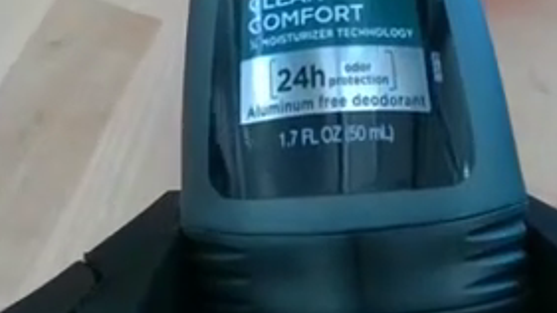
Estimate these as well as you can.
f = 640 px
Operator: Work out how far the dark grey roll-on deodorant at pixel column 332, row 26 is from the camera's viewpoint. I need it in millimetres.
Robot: 81 mm
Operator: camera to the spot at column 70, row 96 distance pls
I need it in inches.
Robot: 10.5 in
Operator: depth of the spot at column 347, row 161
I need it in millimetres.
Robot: 77 mm
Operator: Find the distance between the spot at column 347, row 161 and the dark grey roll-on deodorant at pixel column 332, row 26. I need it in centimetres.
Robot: 1.7 cm
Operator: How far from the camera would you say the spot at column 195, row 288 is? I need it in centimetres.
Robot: 8.2 cm
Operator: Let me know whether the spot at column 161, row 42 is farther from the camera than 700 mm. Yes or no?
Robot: No
